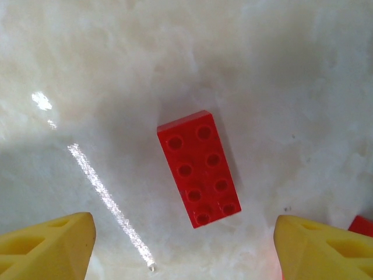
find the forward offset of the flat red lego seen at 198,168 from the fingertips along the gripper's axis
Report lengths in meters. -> 0.041 meters
